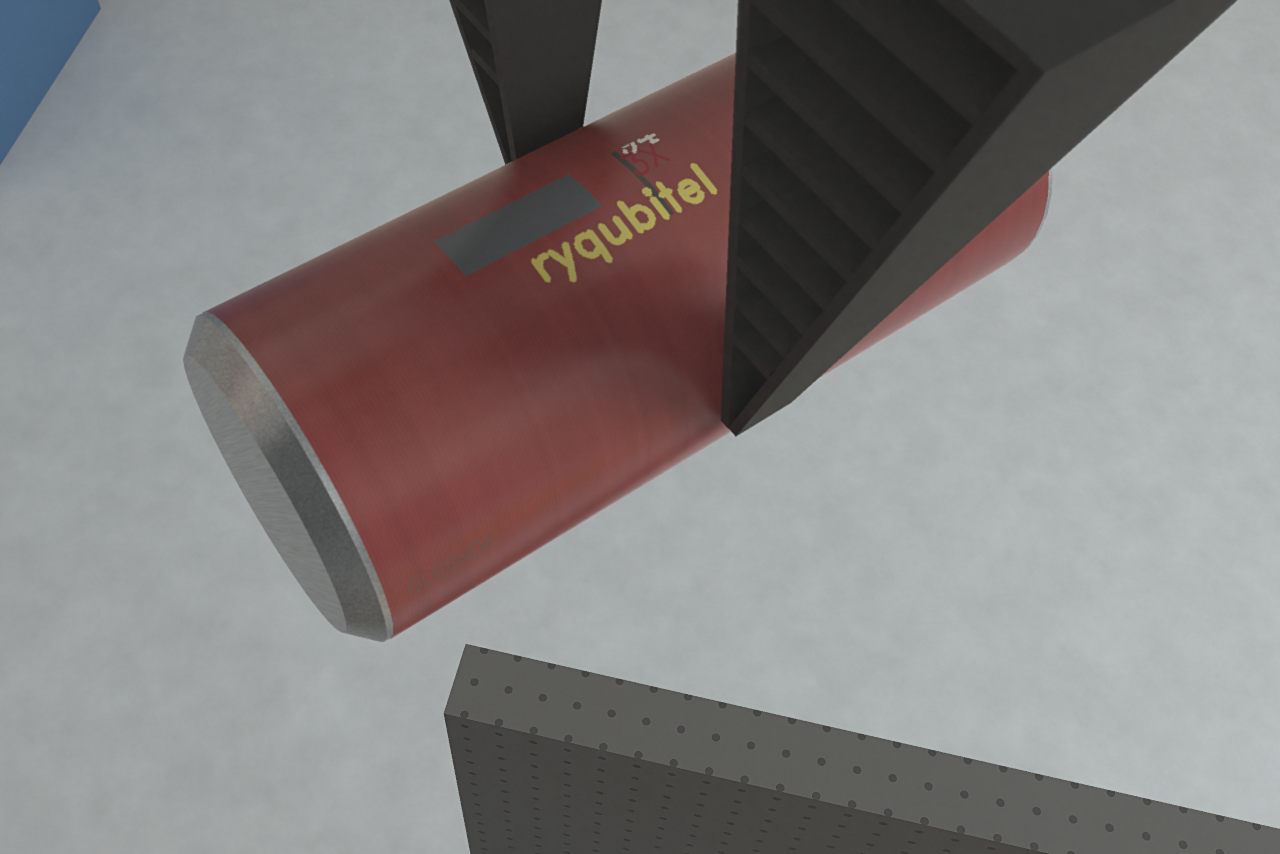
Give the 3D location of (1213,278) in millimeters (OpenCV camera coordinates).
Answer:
(796, -206, 1958)

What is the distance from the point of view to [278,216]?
1.940 meters

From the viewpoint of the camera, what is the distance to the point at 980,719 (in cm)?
159.0

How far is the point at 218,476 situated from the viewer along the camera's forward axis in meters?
1.714

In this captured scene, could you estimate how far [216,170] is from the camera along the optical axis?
6.498ft

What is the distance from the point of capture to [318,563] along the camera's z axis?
186 mm

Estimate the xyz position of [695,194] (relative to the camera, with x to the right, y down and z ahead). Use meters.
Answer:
(0.008, -0.033, 0.200)

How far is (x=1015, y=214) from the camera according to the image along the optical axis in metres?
0.226

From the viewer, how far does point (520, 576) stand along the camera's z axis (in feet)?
5.446

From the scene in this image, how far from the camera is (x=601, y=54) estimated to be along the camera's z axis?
2143 millimetres

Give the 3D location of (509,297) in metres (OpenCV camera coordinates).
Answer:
(-0.017, -0.017, 0.188)

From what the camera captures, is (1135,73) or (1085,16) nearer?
(1085,16)

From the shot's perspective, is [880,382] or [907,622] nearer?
[907,622]

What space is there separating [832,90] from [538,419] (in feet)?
0.221

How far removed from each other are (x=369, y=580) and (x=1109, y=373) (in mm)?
1803

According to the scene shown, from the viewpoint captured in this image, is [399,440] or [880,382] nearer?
[399,440]

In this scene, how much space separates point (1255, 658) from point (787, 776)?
1468 millimetres

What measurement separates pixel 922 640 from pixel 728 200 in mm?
1499

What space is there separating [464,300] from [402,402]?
17 mm

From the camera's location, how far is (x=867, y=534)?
67.41 inches

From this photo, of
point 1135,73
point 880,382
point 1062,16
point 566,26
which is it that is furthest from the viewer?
point 880,382

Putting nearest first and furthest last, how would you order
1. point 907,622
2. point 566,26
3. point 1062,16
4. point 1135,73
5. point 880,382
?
point 1062,16
point 1135,73
point 566,26
point 907,622
point 880,382

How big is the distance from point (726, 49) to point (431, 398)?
81.38 inches
